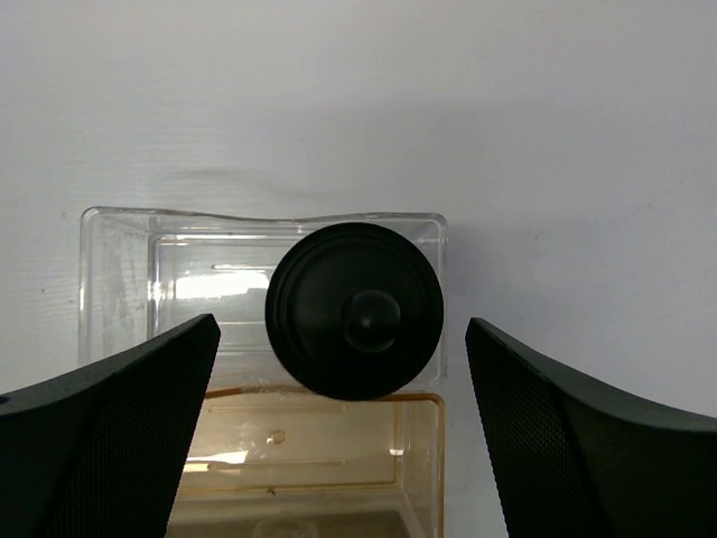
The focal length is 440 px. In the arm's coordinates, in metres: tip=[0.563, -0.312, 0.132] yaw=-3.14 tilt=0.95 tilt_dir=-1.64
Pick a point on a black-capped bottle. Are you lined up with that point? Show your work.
Black-capped bottle: pixel (353, 311)
Where the gripper would land if lowered vertically: (339, 323)
Error right in the picture ≈ 0.001 m
Error up in the picture ≈ 0.005 m
Picture right, in the arm's axes = (cos(yaw), sin(yaw)) = (cos(-3.14), sin(-3.14)) = (-1.000, -0.002)
Picture up, in the arm's axes = (-sin(yaw), cos(yaw)) = (0.002, -1.000)
Move = error right · picture right + error up · picture up = 0.001 · (-1.000, -0.002) + 0.005 · (0.002, -1.000) = (-0.001, -0.005) m
Goal = tip + move = (0.563, -0.312) + (-0.001, -0.005) = (0.562, -0.317) m
Distance to move = √((-0.001)² + (-0.005)²) = 0.005 m
Lined up (within 0.02 m)? 0.005 < 0.02, so yes
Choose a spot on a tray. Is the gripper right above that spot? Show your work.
Tray: pixel (118, 263)
Where the gripper would land if lowered vertically: (339, 323)
Error right in the picture ≈ -0.117 m
Error up in the picture ≈ 0.026 m
Picture right, in the arm's axes = (cos(yaw), sin(yaw)) = (cos(-3.14), sin(-3.14)) = (-1.000, -0.002)
Picture up, in the arm's axes = (-sin(yaw), cos(yaw)) = (0.002, -1.000)
Move = error right · picture right + error up · picture up = -0.117 · (-1.000, -0.002) + 0.026 · (0.002, -1.000) = (0.117, -0.026) m
Goal = tip + move = (0.563, -0.312) + (0.117, -0.026) = (0.680, -0.338) m
Distance to move = √(0.117² + (-0.026)²) = 0.120 m
Lined up (within 0.02 m)? 0.120 ≥ 0.02, so no
